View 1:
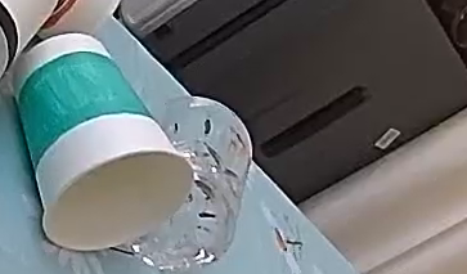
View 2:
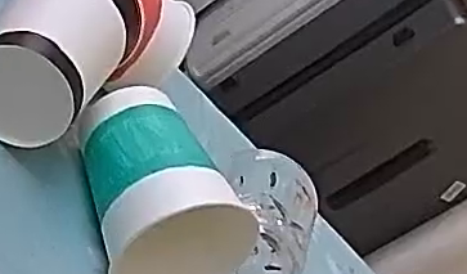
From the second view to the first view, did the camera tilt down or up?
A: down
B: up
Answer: A
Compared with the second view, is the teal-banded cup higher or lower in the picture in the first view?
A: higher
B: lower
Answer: A
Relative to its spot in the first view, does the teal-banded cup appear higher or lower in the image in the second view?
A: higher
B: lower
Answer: B
